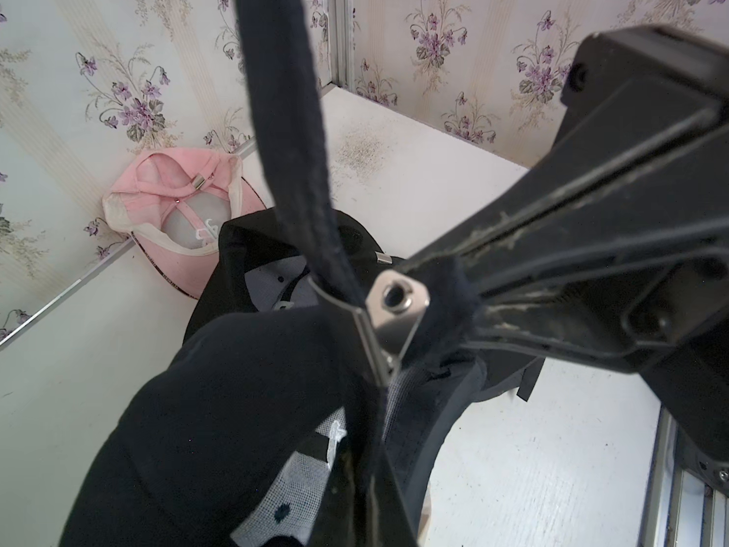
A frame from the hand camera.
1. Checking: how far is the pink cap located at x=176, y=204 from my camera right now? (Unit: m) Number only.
0.513
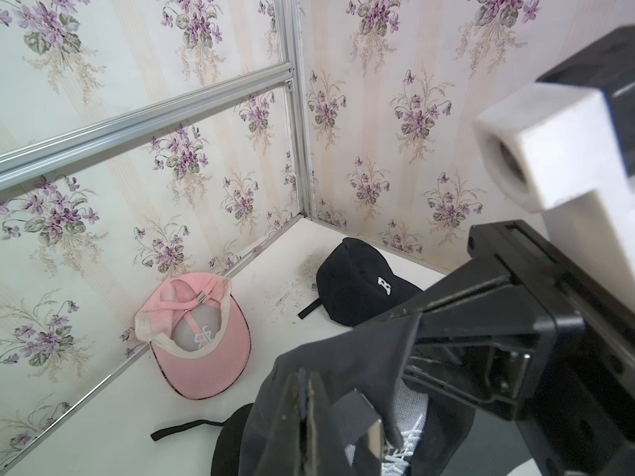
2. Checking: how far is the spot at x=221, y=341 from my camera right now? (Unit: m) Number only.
0.532
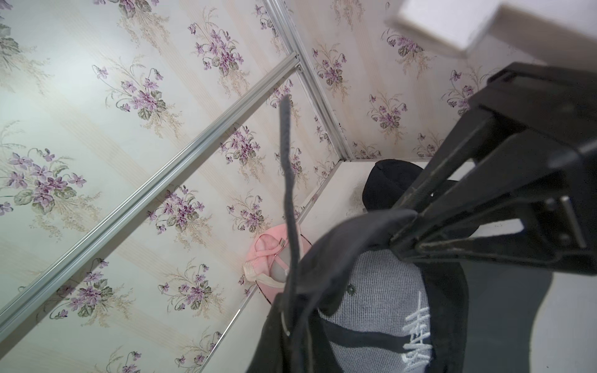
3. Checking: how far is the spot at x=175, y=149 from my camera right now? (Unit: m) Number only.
0.505
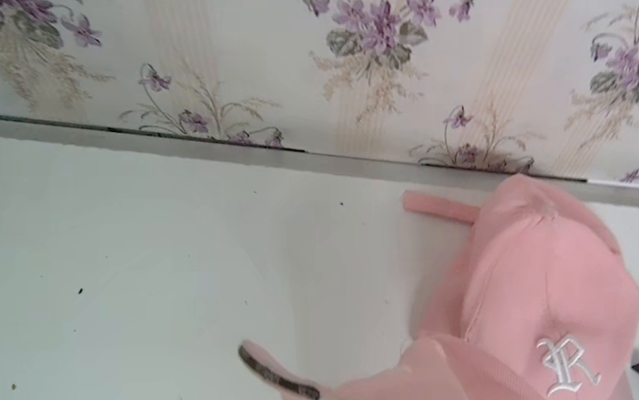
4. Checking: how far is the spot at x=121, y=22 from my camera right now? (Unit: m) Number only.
0.393
